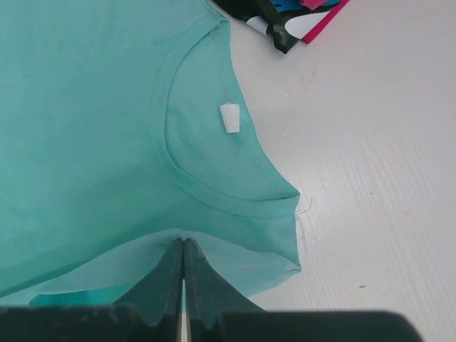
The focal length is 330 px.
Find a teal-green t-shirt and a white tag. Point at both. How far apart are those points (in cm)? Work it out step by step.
Teal-green t-shirt: pixel (73, 140), depth ≈ 31.3 cm
White tag: pixel (229, 110), depth ≈ 30.0 cm
Offset across the image ≈ 14.9 cm
Depth offset = 31.3 − 30.0 = 1.3 cm
Straight-line distance = √(offset across the image² + depth offset²) = √(14.9² + 1.3²) = 15.0 cm
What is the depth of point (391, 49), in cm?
28.9
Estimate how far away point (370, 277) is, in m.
0.29
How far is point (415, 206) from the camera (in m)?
0.29
